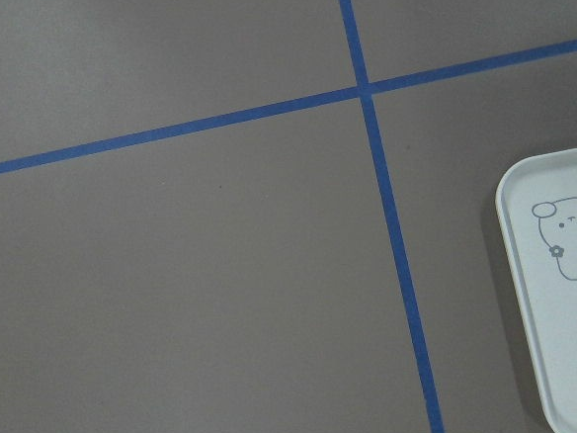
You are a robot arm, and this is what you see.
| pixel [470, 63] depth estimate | 0.377m |
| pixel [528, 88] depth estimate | 0.370m |
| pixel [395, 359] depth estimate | 0.356m |
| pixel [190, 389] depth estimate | 0.368m |
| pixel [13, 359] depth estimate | 0.385m |
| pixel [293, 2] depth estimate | 0.398m |
